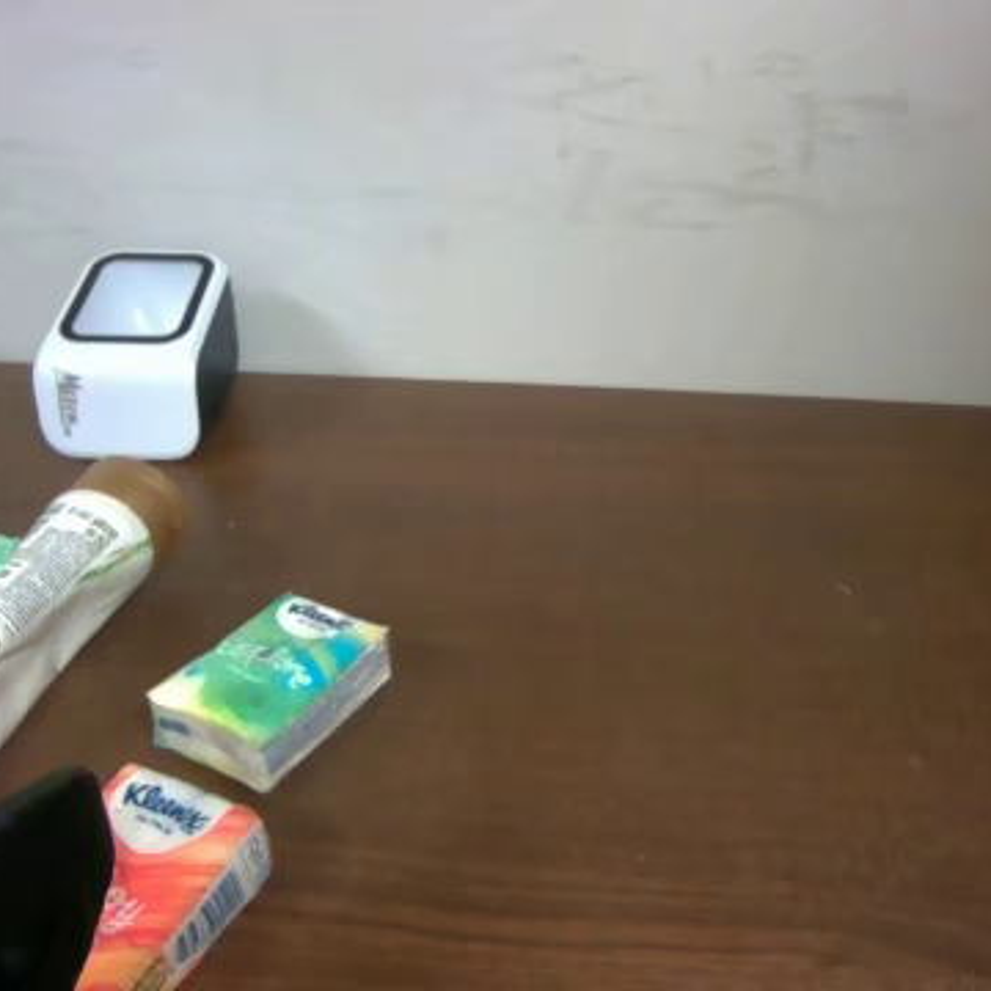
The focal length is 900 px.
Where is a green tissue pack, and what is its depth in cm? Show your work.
Pixel: (246, 711)
Edges: (190, 758), (344, 617)
Size in the image = √((344 − 190)² + (758 − 617)²) = 209 px
Actual size ≈ 7.3 cm
Distance = focal length × actual size / size in the image = 900 × 7.3 / 209 = 31.4 cm
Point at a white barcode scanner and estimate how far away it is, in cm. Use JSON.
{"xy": [136, 359], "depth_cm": 49.0}
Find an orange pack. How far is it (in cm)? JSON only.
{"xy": [191, 840], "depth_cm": 26.3}
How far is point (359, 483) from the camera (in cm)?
50.0
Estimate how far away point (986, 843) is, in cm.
29.9
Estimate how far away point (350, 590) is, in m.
0.41
